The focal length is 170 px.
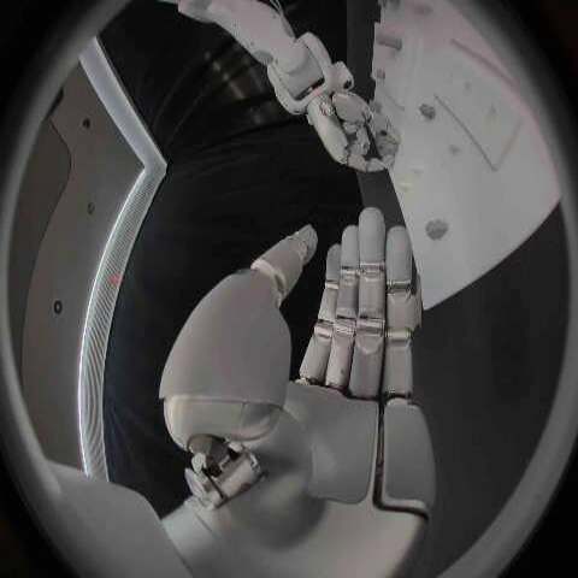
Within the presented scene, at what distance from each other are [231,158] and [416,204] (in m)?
1.719

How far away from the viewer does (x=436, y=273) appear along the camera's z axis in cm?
15.6

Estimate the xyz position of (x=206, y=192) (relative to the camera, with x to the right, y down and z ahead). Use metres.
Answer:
(-0.746, -0.680, 1.223)

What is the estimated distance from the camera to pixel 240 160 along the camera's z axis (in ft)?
4.378

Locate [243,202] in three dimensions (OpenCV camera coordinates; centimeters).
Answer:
(-34.3, -49.2, 107.6)

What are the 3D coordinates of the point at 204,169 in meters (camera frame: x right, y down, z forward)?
(-0.925, -1.013, 1.406)

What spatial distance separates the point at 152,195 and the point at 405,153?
2.184 m

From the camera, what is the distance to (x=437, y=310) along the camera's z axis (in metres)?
0.156

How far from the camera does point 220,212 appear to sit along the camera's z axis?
1.078m

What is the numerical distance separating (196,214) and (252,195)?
472 millimetres

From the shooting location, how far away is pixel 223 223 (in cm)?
102.8

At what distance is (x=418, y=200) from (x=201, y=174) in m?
1.831

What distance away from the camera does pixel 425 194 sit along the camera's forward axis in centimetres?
16.0

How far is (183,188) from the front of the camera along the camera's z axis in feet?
4.377

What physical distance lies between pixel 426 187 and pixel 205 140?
2.362 m

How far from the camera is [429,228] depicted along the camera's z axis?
5.49 inches

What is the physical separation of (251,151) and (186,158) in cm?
106.6

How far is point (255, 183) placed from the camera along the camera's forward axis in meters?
1.147

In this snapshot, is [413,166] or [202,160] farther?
[202,160]
